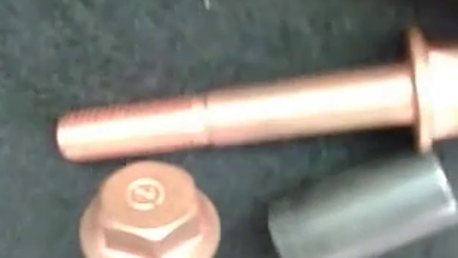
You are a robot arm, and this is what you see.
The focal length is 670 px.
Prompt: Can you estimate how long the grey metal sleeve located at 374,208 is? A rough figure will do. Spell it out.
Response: three centimetres

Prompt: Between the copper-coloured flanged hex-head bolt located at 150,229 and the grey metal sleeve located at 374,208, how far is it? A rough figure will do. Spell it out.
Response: four centimetres

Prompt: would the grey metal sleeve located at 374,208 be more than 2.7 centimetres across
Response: no

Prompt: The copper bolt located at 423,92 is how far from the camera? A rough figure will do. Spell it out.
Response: eleven centimetres

